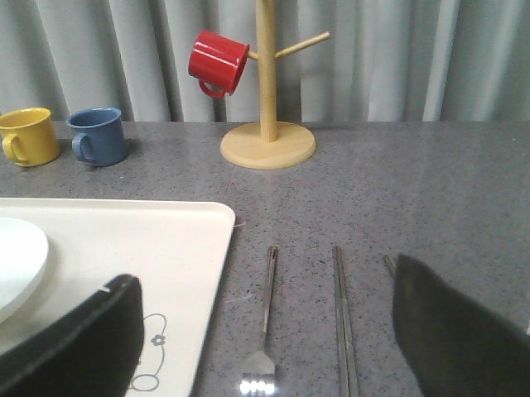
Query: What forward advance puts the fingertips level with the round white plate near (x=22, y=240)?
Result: approx. 295 millimetres
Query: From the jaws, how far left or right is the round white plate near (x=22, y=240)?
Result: 263 millimetres to the left
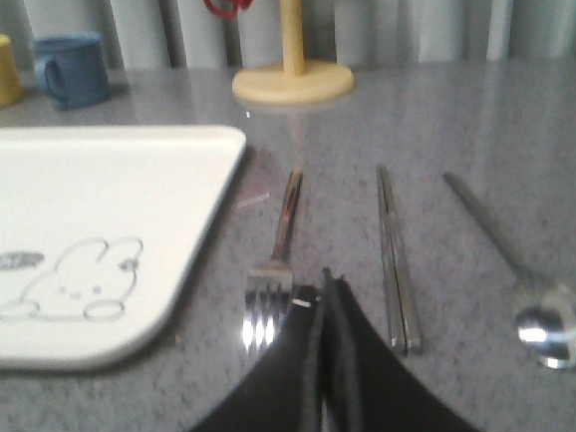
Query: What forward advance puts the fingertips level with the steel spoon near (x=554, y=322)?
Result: approx. 96 millimetres
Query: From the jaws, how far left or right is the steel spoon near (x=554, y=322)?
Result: 107 millimetres to the right
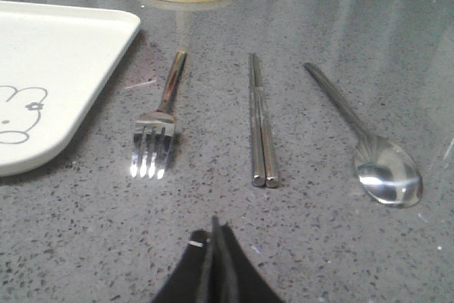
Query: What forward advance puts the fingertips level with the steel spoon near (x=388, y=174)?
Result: approx. 105 millimetres
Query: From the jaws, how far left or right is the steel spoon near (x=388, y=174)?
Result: 102 millimetres to the right
